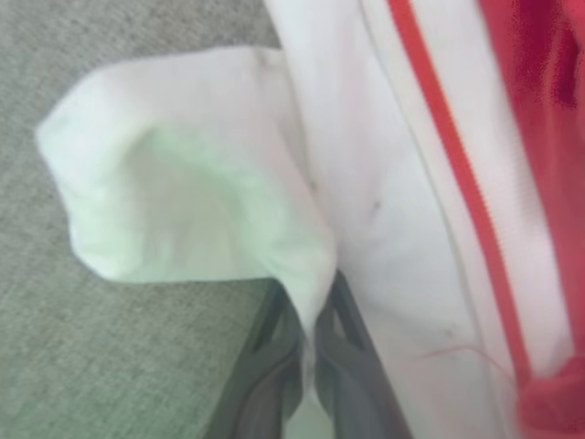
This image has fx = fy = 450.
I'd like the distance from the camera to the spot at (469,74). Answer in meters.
Around 0.084 m
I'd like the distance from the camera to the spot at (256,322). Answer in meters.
Around 0.084 m
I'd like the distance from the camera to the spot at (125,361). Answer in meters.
Around 0.089 m
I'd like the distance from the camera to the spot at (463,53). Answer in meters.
Around 0.084 m
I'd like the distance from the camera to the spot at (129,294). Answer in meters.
Around 0.089 m
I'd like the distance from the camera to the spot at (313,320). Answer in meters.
Around 0.083 m
